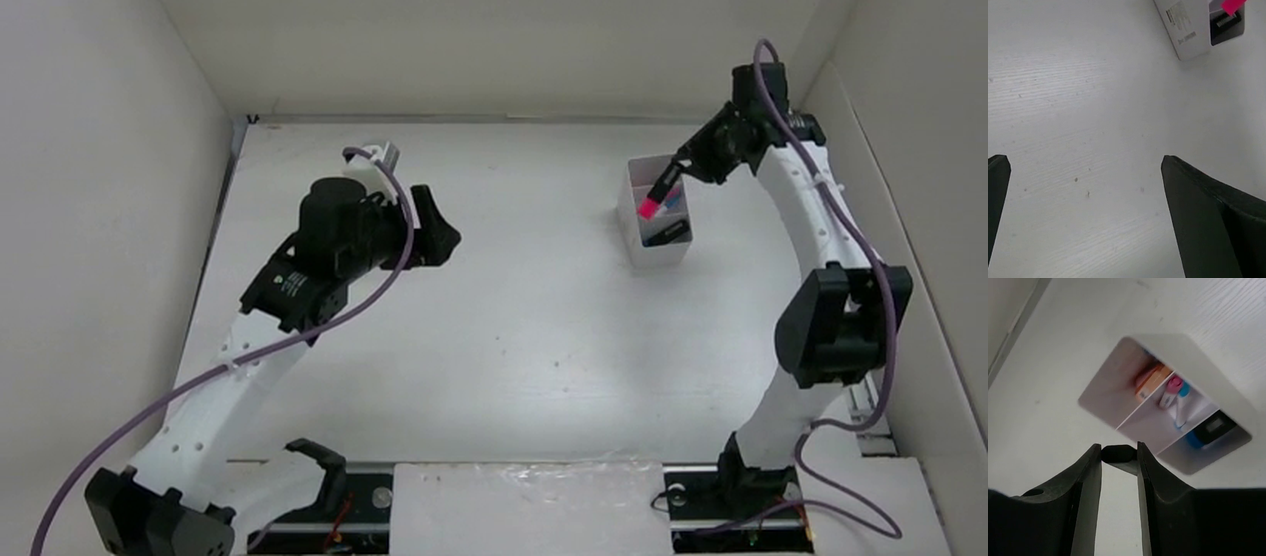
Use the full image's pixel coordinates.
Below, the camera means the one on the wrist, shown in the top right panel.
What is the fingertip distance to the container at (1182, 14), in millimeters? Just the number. 407
